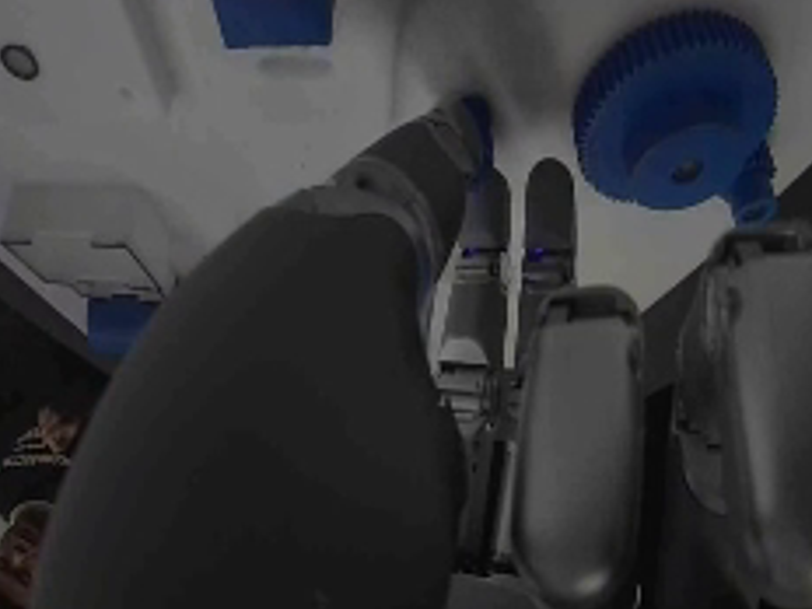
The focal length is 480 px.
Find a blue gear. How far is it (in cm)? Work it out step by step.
Location: (670, 110)
Edges: (675, 12), (675, 208)
Span in the image = 208 - 12 = 196 px
Physical span ≈ 4.7 cm
Depth = focal length × physical span / span in the image = 480 × 4.7 / 196 = 11.5 cm
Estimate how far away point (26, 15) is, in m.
0.092
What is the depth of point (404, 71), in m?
0.125
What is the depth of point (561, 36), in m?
0.112
